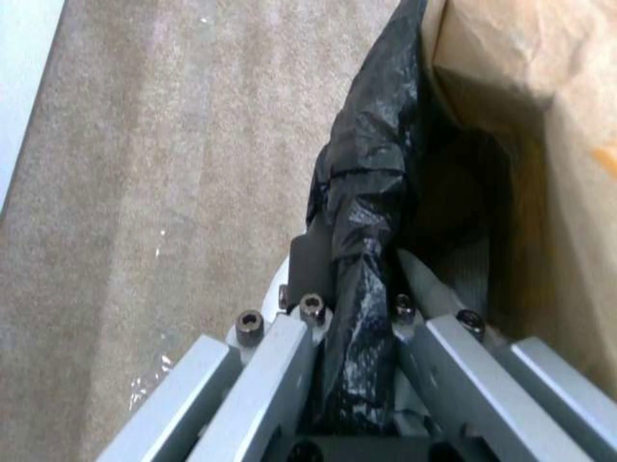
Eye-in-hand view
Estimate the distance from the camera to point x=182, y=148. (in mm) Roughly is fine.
525 mm.
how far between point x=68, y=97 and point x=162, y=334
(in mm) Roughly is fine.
317 mm.
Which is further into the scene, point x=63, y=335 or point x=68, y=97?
Point x=68, y=97.
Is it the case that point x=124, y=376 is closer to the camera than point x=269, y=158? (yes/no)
Yes.
